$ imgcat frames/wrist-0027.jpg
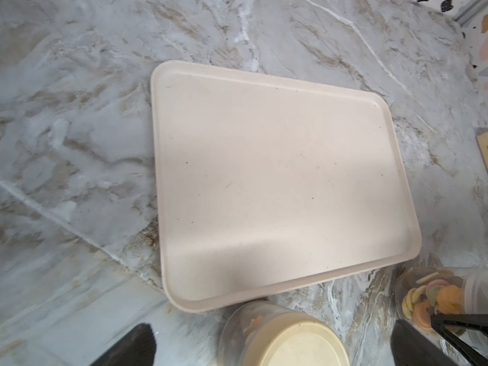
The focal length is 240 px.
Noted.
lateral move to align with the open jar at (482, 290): Right by 23.3 cm
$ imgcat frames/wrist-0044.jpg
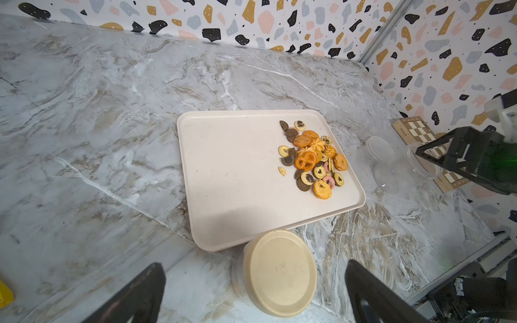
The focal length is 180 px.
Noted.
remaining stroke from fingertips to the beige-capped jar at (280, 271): 6.4 cm
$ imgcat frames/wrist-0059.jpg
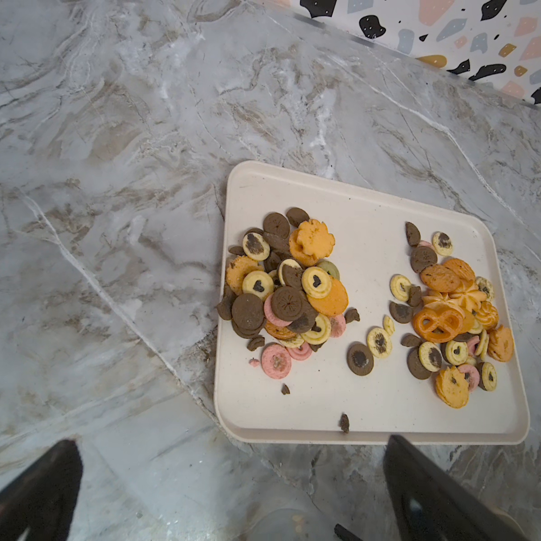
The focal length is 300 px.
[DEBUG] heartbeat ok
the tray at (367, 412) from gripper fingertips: 26.5 cm
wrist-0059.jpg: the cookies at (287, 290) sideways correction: Right by 5.0 cm
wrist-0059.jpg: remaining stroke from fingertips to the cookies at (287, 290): 18.4 cm
